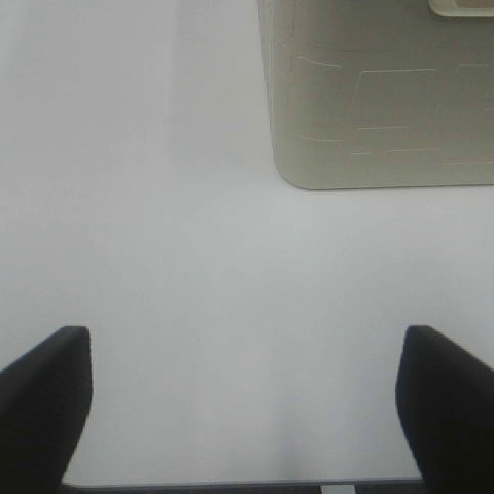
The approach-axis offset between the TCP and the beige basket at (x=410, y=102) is 9.1 in.
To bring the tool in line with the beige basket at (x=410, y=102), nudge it right.
